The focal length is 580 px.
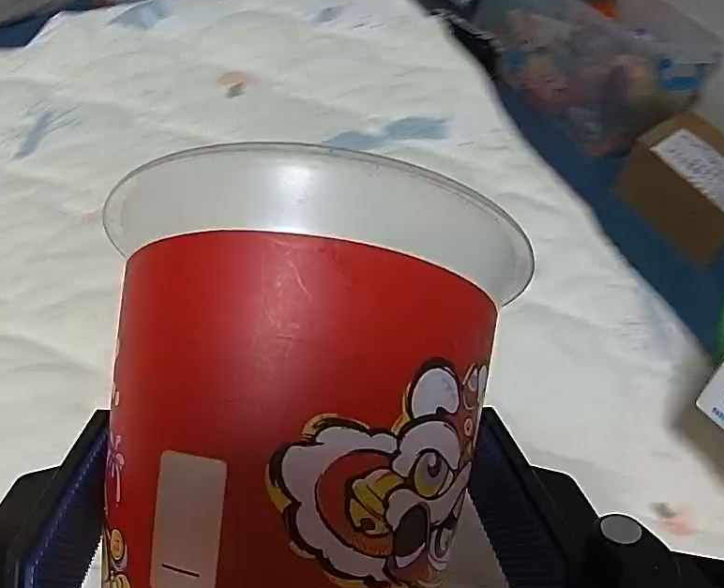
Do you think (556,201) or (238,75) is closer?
(556,201)

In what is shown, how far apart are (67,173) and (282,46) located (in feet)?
0.614

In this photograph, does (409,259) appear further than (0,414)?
No

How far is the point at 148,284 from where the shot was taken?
88 mm

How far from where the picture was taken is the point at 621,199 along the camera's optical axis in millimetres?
856

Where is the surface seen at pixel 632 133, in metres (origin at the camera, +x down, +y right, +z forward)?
(-0.263, 0.466, 0.879)

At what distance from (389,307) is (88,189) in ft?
0.819

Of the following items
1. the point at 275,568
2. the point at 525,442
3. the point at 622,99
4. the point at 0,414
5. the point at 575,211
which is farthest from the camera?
the point at 622,99

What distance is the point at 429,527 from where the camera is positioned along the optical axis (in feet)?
0.275

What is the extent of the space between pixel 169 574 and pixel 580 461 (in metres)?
0.192

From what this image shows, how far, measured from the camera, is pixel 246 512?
0.239 feet

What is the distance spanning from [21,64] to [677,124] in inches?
40.18

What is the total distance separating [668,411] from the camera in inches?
9.52

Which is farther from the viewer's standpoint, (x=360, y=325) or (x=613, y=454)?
(x=613, y=454)

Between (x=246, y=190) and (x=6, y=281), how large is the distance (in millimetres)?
207

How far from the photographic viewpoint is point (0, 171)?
27.7cm

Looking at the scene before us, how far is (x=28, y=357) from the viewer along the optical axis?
209 millimetres

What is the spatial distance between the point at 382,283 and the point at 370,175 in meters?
0.016

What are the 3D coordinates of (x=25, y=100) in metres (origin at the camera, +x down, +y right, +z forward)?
(-0.128, -0.220, 0.320)

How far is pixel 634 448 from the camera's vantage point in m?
0.228

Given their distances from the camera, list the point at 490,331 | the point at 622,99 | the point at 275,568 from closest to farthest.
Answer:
the point at 275,568 < the point at 490,331 < the point at 622,99

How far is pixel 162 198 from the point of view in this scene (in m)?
0.088

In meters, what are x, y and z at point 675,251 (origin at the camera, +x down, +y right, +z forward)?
(-0.059, 0.489, 0.800)
